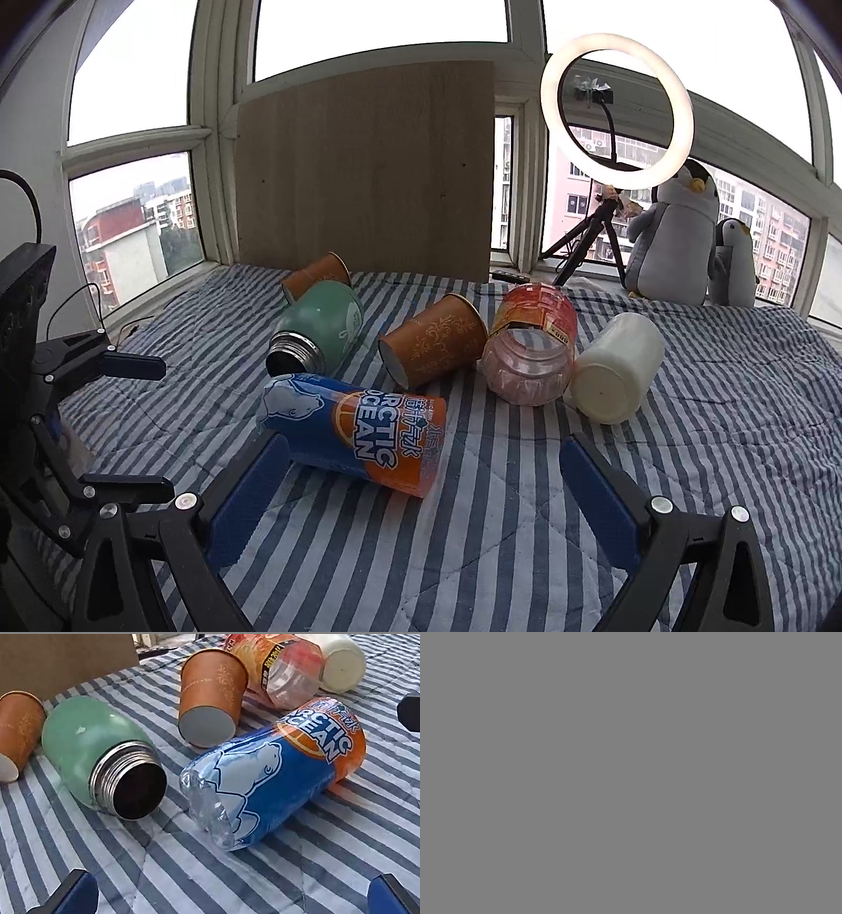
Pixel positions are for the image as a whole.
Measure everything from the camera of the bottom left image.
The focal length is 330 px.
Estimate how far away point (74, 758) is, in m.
0.223
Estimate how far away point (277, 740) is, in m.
0.205
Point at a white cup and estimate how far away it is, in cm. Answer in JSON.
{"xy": [334, 655], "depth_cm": 34.6}
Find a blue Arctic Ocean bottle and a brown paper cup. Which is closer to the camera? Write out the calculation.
Blue Arctic Ocean bottle: at (275, 774), depth ≈ 19.3 cm
Brown paper cup: at (213, 700), depth ≈ 27.9 cm
Comparison: 19.3 < 27.9
Closer to the camera: blue Arctic Ocean bottle
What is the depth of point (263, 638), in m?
0.330
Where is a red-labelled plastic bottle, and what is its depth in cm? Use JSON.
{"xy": [275, 663], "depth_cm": 31.0}
